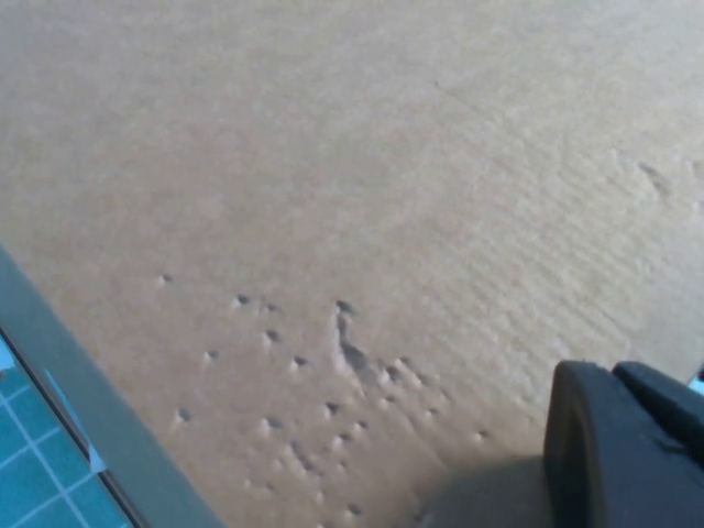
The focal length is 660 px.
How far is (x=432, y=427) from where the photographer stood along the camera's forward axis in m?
0.113

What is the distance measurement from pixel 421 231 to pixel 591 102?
0.069m

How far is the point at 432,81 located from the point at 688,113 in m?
0.067

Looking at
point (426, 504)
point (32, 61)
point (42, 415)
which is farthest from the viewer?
point (42, 415)

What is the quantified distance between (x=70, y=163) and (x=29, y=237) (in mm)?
21

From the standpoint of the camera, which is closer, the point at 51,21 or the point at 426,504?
the point at 426,504

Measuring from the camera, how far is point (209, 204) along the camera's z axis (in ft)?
0.464

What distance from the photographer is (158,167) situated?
147mm

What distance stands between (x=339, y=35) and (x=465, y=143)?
0.052 metres

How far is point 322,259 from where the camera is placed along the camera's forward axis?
0.439 ft

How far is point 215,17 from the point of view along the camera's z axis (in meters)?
0.185

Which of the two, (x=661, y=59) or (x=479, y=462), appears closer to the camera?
(x=479, y=462)

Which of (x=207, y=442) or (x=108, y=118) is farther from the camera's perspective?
(x=108, y=118)

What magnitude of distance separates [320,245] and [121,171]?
0.048 meters

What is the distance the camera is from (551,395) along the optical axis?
118 millimetres

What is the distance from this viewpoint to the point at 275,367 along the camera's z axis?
0.118m

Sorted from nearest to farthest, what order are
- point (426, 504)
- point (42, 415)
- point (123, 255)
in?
1. point (426, 504)
2. point (123, 255)
3. point (42, 415)

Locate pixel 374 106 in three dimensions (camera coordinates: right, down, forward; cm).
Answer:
(0.7, -4.2, 16.6)

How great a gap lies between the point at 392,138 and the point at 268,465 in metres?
0.085

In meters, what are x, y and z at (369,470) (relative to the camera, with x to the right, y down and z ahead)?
(0.004, 0.032, 0.108)

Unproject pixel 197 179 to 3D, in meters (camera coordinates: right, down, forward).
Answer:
(-0.032, -0.020, 0.146)

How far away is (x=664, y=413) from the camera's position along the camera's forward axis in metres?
0.096

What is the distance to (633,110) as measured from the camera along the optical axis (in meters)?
0.174
